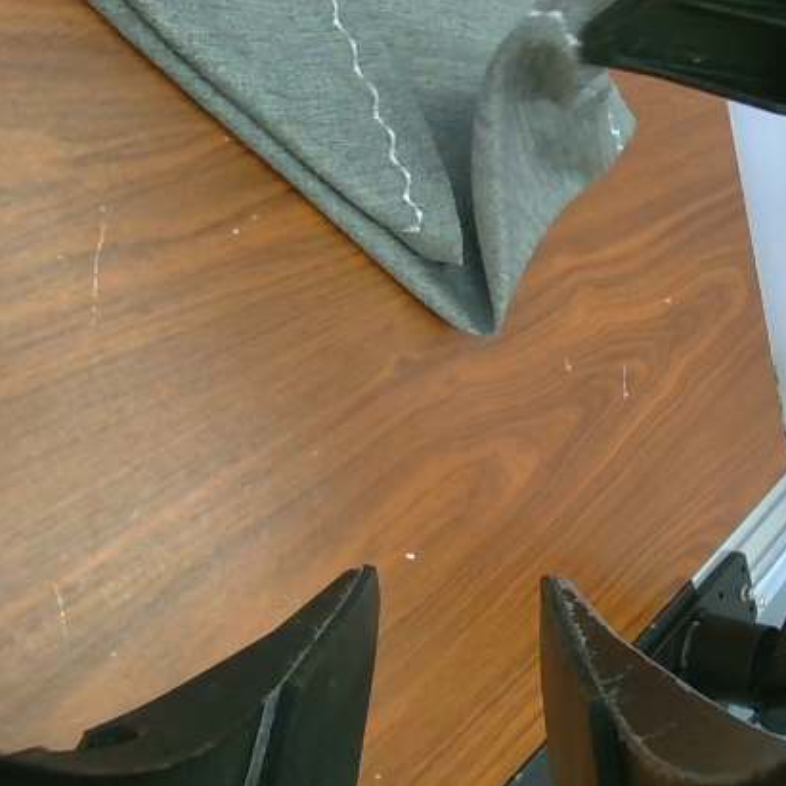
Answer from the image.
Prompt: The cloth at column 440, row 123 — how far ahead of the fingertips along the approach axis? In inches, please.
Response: 12.2

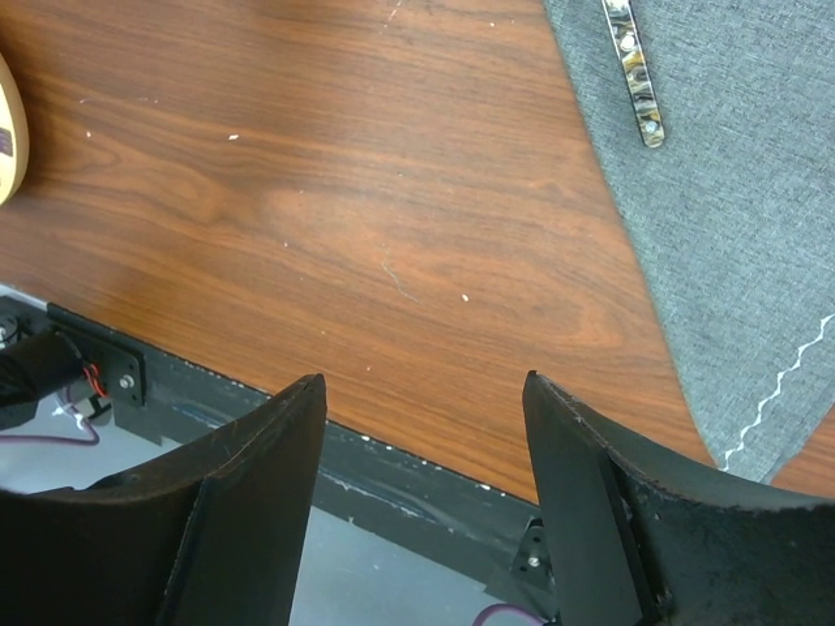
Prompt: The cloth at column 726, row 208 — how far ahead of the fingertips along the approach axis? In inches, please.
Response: 6.2

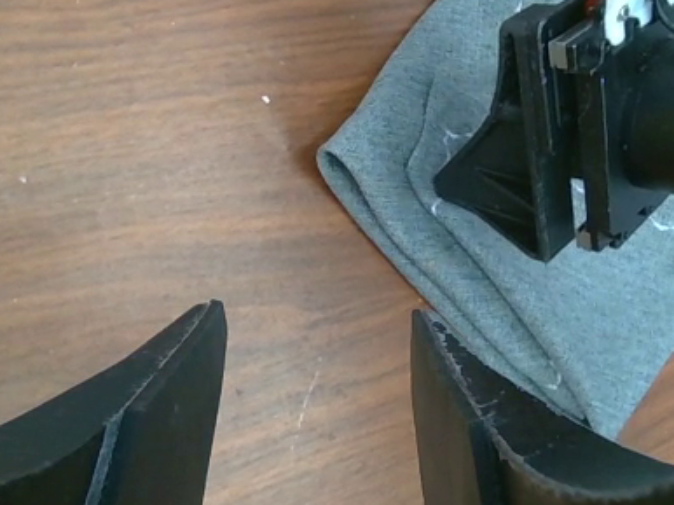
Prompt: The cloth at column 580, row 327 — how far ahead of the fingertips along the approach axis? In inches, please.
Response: 4.9

